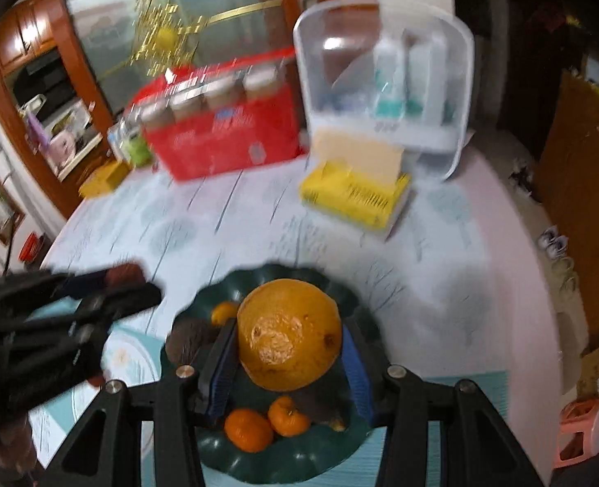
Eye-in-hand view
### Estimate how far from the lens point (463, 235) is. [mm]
302 millimeters

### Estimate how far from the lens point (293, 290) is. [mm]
112 millimeters

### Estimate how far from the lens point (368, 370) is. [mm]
77 millimeters

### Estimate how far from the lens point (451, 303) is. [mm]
246 millimeters

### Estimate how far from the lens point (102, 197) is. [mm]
561 millimeters

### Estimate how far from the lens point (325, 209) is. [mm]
339 millimeters

